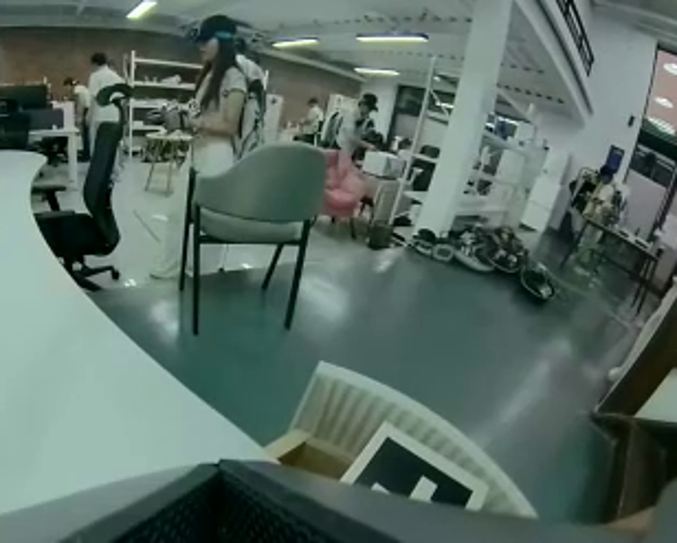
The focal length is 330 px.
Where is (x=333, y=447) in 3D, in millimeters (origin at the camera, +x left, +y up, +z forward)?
(-3, -160, 289)

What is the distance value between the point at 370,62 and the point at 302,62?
117.6 centimetres

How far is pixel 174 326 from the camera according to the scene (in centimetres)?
124.4

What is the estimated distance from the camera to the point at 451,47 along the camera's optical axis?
16.350 feet

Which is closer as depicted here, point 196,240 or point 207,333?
point 196,240

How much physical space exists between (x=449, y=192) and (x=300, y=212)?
7.447 feet

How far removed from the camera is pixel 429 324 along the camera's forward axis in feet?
6.499

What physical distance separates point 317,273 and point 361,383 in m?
1.866

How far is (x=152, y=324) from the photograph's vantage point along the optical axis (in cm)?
120.4

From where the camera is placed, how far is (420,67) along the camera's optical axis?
18.319 feet

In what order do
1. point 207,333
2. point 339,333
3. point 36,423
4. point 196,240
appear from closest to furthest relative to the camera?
1. point 36,423
2. point 196,240
3. point 207,333
4. point 339,333

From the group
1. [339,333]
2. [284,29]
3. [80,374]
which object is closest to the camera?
[80,374]

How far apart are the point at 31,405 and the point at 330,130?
4.258 meters

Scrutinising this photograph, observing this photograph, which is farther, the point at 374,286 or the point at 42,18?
the point at 42,18

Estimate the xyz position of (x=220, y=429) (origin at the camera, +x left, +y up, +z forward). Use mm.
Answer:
(45, -65, 121)

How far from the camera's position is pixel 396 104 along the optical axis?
19.552 feet

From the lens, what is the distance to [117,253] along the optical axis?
1.991m

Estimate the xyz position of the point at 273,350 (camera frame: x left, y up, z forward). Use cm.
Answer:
(25.3, -32.4, 132.3)

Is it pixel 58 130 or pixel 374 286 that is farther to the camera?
pixel 58 130

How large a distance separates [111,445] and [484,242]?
3.639 metres

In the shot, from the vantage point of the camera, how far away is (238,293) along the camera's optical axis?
1629 mm

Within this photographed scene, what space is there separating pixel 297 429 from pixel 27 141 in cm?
362.1

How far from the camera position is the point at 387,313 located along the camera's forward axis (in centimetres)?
193.9
